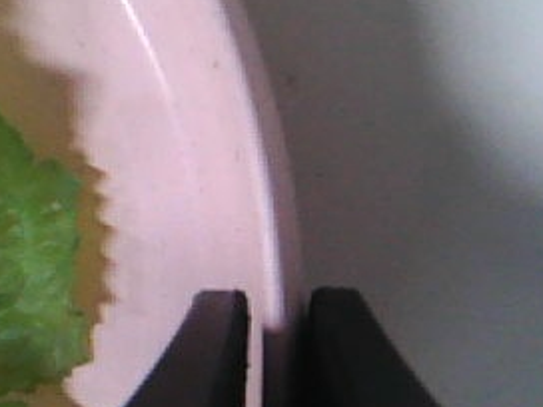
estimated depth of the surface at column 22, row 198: 6.1 inches
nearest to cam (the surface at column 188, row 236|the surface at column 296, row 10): the surface at column 188, row 236
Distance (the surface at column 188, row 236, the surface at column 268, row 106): 1.3 inches
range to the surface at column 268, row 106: 4.8 inches
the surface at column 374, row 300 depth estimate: 6.7 inches
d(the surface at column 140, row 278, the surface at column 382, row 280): 1.6 inches
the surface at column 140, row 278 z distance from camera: 6.1 inches
